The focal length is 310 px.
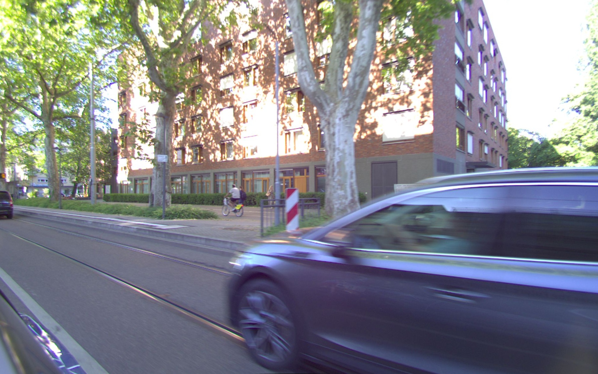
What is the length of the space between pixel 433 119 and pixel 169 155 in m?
14.6

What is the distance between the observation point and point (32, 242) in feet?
33.7

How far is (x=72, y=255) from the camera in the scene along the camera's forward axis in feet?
25.6

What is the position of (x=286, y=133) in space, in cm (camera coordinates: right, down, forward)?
(-65, -404, 2488)

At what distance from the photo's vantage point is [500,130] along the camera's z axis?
4481cm

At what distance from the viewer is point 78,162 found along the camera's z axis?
5275 centimetres

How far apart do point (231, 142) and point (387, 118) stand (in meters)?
15.1

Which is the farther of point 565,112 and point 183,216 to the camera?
point 565,112

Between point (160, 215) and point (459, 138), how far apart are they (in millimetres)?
22003

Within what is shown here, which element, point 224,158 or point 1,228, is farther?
point 224,158

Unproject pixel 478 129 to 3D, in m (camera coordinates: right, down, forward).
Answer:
(17.89, -5.28, 30.13)

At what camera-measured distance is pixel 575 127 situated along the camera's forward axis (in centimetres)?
6063

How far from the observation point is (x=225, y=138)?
29.6m

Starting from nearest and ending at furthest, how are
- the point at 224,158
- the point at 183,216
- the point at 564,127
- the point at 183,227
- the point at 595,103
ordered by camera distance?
the point at 183,227 < the point at 183,216 < the point at 224,158 < the point at 595,103 < the point at 564,127

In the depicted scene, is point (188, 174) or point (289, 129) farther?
point (188, 174)

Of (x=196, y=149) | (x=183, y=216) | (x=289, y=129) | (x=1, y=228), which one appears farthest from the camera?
(x=196, y=149)

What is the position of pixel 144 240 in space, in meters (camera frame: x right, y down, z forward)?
(-4.50, 1.58, 9.33)

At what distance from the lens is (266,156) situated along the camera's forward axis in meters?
26.2

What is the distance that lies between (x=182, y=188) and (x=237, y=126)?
11097 mm

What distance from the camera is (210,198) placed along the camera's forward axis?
2790 centimetres

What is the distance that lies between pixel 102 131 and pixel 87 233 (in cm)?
5336

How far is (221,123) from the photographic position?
29.9 metres

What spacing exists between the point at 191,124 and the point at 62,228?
21.1 metres
